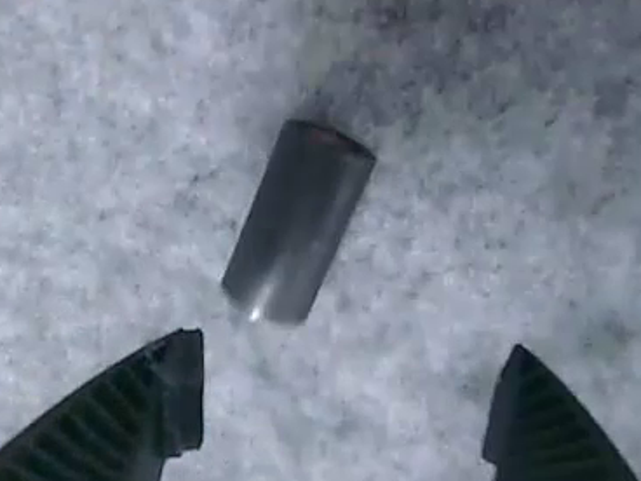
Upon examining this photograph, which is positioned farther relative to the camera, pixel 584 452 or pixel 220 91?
pixel 220 91

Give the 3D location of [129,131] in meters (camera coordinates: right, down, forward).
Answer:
(-0.037, -0.021, 0.149)

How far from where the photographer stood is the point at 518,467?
100 mm

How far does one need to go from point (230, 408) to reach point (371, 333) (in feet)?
0.114

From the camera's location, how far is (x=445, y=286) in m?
0.162

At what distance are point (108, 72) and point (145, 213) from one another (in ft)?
0.093

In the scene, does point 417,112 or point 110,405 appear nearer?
point 110,405

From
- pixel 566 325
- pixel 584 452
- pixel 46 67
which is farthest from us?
pixel 566 325

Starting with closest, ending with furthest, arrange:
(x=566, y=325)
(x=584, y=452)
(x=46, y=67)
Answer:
1. (x=584, y=452)
2. (x=46, y=67)
3. (x=566, y=325)

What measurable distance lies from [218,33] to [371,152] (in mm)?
37

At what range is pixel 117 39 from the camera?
144 mm

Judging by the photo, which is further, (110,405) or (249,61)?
(249,61)

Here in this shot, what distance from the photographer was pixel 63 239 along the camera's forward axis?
15.6 centimetres

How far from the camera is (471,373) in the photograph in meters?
0.168

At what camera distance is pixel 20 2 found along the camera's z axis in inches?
5.56

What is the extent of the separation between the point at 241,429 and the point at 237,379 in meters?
0.012

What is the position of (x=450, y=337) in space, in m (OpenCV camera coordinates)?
(0.027, 0.020, 0.165)

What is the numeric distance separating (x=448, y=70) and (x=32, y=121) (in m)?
0.080

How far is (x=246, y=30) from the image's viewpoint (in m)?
0.144

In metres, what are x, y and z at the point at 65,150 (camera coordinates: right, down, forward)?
(-0.050, -0.017, 0.150)

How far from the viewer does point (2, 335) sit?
162mm

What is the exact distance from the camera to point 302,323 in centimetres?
16.3

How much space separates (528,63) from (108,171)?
0.270ft
